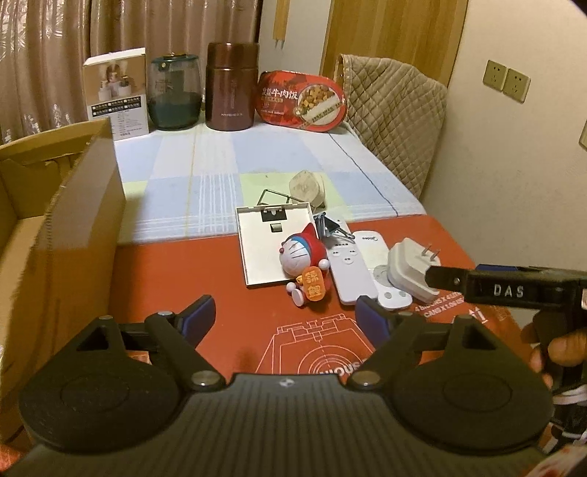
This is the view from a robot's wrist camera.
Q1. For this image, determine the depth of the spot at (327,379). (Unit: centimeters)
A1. 5.9 centimeters

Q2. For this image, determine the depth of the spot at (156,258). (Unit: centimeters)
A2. 28.2 centimeters

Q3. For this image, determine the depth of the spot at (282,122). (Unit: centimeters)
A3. 59.7 centimeters

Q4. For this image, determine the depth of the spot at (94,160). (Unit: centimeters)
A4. 21.4 centimeters

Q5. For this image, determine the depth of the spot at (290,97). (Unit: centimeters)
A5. 56.9 centimeters

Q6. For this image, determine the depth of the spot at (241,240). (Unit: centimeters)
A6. 29.0 centimeters

